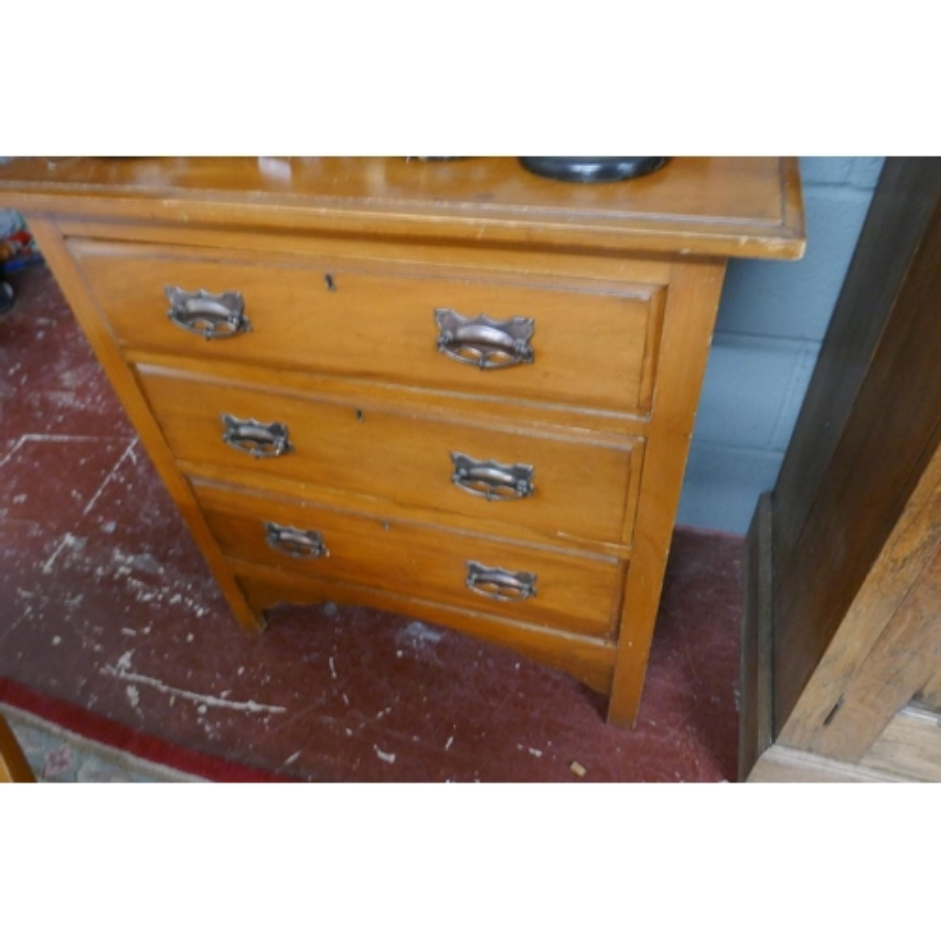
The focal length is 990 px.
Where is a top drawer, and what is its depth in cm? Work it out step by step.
Location: (392, 324)
Edges: (87, 279), (652, 352)
Apparent size = √((652 - 87)² + (352 - 279)²) = 570 px
Actual size ≈ 76.2 cm
Distance = focal length · actual size / apparent size = 990 · 76.2 / 570 = 132.3 cm
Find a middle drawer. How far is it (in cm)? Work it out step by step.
Location: (401, 454)
Edges: (153, 409), (635, 499)
Apparent size = √((635 - 153)² + (499 - 409)²) = 490 px
Actual size ≈ 75.0 cm
Distance = focal length · actual size / apparent size = 990 · 75.0 / 490 = 151.5 cm
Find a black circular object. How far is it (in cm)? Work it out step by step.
Location: (591, 166)
Edges: (520, 162), (669, 159)
Apparent size = √((669 - 520)² + (162 - 159)²) = 149 px
Actual size ≈ 17.8 cm
Distance = focal length · actual size / apparent size = 990 · 17.8 / 149 = 118.3 cm
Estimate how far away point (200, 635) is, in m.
2.148
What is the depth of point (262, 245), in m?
1.314
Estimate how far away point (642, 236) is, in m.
1.125
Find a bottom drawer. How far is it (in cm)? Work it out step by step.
Location: (418, 559)
Edges: (204, 510), (618, 601)
Apparent size = √((618 - 204)² + (601 - 510)²) = 424 px
Actual size ≈ 73.3 cm
Distance = focal length · actual size / apparent size = 990 · 73.3 / 424 = 171.1 cm
